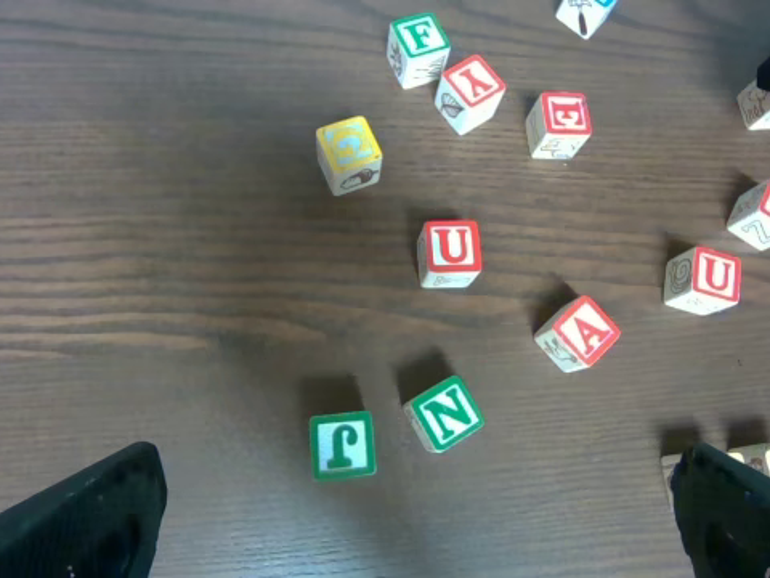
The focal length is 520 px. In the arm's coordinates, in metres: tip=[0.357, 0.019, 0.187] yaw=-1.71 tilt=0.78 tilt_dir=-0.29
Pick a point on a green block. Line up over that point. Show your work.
Green block: at (340, 431)
Spot straight below the gripper: (361, 465)
Error right in the picture ≈ -0.010 m
Error up in the picture ≈ 0.016 m
Picture right, in the arm's axes = (cos(yaw), sin(yaw)) = (cos(-1.71), sin(-1.71)) = (-0.139, -0.990)
Picture up, in the arm's axes = (-sin(yaw), cos(yaw)) = (0.990, -0.139)
Move = error right * picture right + error up * picture up = -0.010 * (-0.139, -0.990) + 0.016 * (0.990, -0.139) = (0.017, 0.008) m
Goal = tip + move = (0.357, 0.019) + (0.017, 0.008) = (0.374, 0.027) m
Length of the move = sqrt(0.017^2 + 0.008^2) = 0.019 m
Lined up before moving (within 0.02 m)? 0.019 < 0.02, so yes
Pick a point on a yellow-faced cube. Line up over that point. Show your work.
Yellow-faced cube: at (348, 145)
Spot straight below the gripper: (361, 465)
Error right in the picture ≈ -0.015 m
Error up in the picture ≈ 0.172 m
Picture right, in the arm's axes = (cos(yaw), sin(yaw)) = (cos(-1.71), sin(-1.71)) = (-0.139, -0.990)
Picture up, in the arm's axes = (-sin(yaw), cos(yaw)) = (0.990, -0.139)
Move = error right * picture right + error up * picture up = -0.015 * (-0.139, -0.990) + 0.172 * (0.990, -0.139) = (0.172, -0.009) m
Goal = tip + move = (0.357, 0.019) + (0.172, -0.009) = (0.529, 0.010) m
Length of the move = sqrt(0.172^2 + (-0.009)^2) = 0.172 m
Lined up before moving (within 0.02 m)? 0.172 >= 0.02, so no
